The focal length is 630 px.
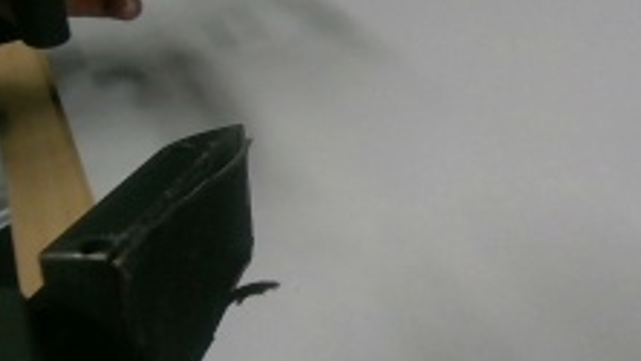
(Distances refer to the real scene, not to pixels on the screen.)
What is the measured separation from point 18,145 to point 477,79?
0.266 metres

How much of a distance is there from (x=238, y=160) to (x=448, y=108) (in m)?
0.220

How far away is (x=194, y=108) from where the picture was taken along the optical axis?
1.170ft

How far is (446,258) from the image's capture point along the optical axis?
0.236 meters

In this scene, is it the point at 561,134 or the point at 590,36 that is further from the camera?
the point at 590,36

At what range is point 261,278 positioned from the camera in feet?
0.850

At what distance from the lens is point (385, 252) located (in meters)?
0.248

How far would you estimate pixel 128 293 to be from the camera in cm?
6.8

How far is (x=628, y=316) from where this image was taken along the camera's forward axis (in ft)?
0.645

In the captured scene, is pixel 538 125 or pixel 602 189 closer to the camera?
pixel 602 189

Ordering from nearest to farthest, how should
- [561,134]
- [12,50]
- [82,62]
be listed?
[561,134] < [82,62] < [12,50]

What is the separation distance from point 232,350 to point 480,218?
10.5 cm

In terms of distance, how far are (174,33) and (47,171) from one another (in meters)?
0.120

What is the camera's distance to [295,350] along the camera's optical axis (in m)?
0.231

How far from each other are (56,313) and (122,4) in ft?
1.049

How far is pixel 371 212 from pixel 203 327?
184 mm

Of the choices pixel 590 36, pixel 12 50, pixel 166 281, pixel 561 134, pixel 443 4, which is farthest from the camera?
pixel 12 50

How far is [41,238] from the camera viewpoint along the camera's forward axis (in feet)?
1.060

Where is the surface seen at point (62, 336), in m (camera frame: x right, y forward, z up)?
(-0.026, 0.071, -0.016)

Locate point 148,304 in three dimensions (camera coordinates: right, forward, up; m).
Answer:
(-0.018, 0.072, -0.013)

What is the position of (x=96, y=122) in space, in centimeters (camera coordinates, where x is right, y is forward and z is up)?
(-12.2, 37.4, 3.3)

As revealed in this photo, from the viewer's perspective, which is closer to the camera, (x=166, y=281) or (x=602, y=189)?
(x=166, y=281)

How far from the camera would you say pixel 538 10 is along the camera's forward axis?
0.327 metres
